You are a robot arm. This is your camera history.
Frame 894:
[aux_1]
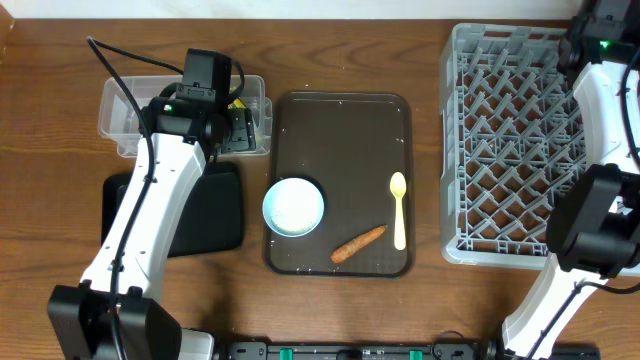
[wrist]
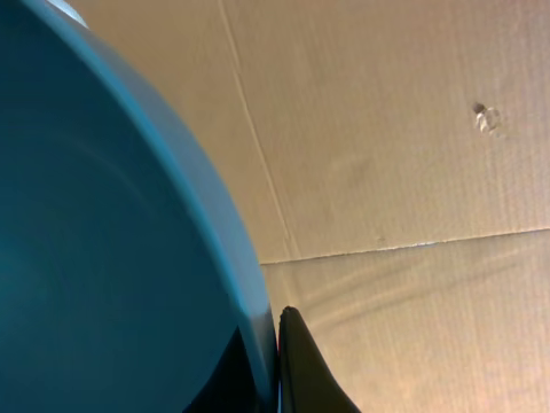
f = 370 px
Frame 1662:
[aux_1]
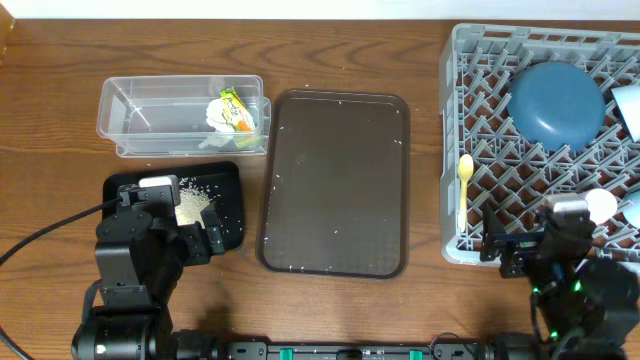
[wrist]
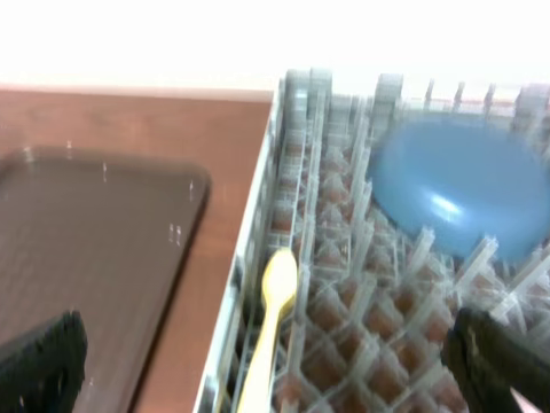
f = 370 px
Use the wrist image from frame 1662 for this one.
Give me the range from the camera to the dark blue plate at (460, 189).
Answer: 14.0in.
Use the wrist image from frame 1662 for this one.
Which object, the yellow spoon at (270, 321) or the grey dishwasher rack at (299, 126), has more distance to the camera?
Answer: The grey dishwasher rack.
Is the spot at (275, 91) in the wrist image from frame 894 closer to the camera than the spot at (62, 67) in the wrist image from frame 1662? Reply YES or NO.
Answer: YES.
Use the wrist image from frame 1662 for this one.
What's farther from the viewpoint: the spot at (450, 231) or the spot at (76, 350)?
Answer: The spot at (450, 231).
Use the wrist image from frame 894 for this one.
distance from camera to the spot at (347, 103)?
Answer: 13.3in.
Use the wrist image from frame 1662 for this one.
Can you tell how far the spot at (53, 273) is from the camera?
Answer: 15.7in.
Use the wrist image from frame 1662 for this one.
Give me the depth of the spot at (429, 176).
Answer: 14.4in.
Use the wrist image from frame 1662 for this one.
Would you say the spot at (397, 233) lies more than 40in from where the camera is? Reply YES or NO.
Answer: NO.
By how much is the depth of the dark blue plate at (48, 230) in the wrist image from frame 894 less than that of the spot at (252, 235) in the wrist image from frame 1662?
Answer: 8.1in.
